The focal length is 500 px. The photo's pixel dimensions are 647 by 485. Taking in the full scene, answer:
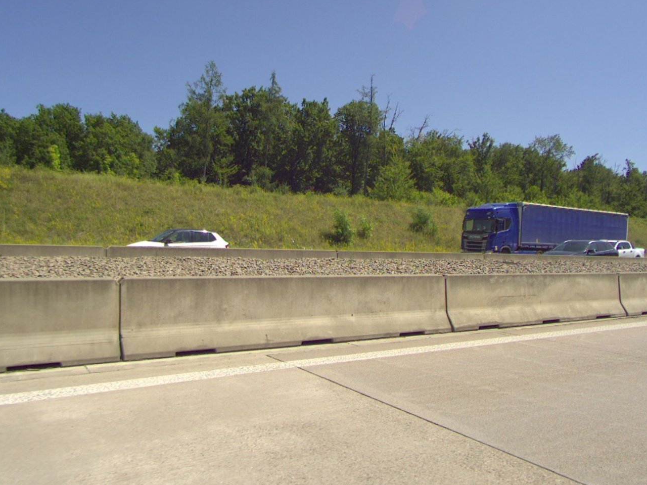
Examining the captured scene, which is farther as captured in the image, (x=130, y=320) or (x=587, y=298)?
(x=587, y=298)

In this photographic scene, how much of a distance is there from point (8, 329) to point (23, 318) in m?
0.19

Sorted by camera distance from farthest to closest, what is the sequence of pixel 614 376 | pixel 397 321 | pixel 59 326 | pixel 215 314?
pixel 397 321 → pixel 215 314 → pixel 614 376 → pixel 59 326

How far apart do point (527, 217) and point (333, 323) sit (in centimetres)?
3006

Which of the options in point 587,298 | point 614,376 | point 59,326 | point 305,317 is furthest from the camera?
point 587,298

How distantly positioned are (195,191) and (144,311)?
32.1m

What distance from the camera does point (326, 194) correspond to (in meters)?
45.7

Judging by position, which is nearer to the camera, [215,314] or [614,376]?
[614,376]

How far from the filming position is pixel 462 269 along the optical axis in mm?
12210

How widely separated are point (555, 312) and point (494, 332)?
329 cm

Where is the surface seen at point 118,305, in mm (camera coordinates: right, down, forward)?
(-2655, 786, 6190)

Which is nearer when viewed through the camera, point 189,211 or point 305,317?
point 305,317

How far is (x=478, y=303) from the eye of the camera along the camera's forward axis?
10.2 meters

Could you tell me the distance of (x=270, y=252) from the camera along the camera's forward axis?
1181 centimetres

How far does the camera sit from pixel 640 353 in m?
7.71

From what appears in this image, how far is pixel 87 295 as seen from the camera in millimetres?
5970

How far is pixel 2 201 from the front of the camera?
2752cm

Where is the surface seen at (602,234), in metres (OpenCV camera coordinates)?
(20.94, -0.58, 40.39)

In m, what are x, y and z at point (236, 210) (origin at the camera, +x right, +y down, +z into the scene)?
(-6.61, -2.31, 36.98)

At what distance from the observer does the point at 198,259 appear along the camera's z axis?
367 inches

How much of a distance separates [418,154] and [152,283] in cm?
7802

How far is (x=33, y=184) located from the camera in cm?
3011

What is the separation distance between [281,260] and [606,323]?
21.5 ft
